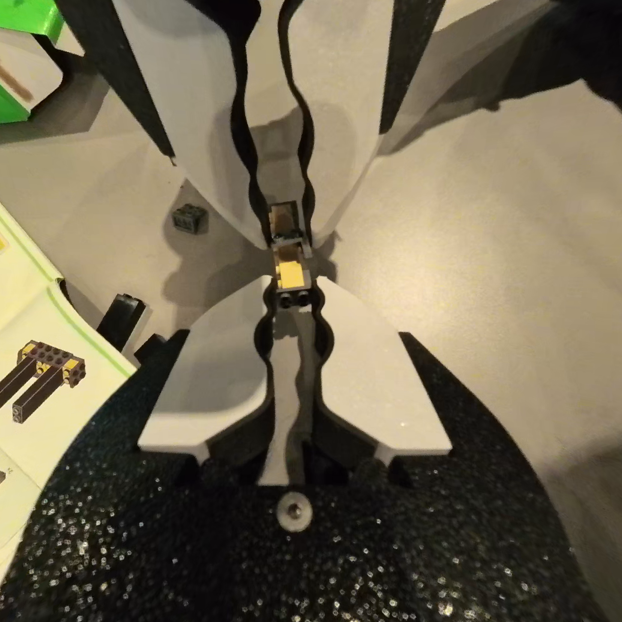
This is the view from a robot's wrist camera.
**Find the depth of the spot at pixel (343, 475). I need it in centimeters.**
14.7

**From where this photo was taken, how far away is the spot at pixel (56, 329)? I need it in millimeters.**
156

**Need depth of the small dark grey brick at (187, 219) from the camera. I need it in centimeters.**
18.1

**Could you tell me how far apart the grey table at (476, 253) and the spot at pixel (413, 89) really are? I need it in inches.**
5.0

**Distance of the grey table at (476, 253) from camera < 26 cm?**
Yes.

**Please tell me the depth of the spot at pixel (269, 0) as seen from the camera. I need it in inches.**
9.5

